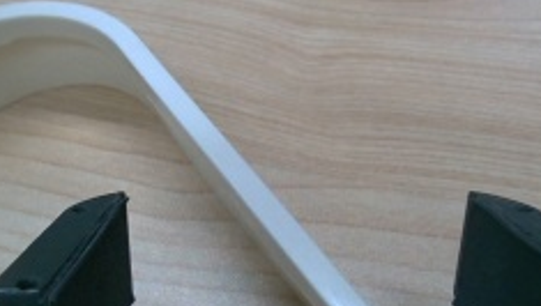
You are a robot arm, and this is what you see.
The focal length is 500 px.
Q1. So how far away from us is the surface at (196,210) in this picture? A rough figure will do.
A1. 14cm

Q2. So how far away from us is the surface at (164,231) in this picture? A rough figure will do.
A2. 13cm

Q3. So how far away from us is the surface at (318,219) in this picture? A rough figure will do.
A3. 13cm

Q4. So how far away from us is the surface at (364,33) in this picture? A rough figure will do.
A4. 18cm

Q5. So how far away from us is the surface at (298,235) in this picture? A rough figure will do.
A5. 10cm

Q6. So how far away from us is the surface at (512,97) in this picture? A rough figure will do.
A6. 16cm

